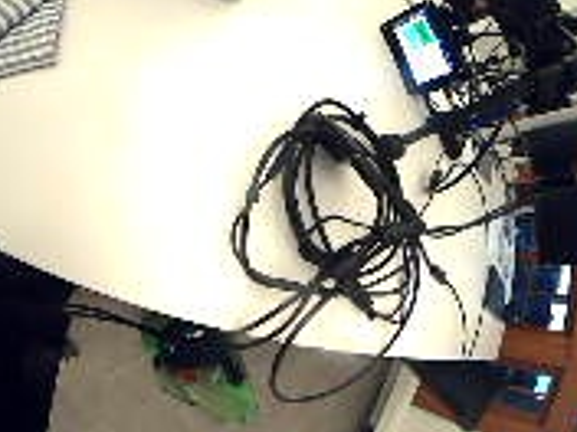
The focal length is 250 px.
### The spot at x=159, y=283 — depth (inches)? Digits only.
5.4

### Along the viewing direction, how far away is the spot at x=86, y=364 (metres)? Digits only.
0.816

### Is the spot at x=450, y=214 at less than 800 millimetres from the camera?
Yes

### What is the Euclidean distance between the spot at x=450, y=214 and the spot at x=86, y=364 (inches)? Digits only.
58.9

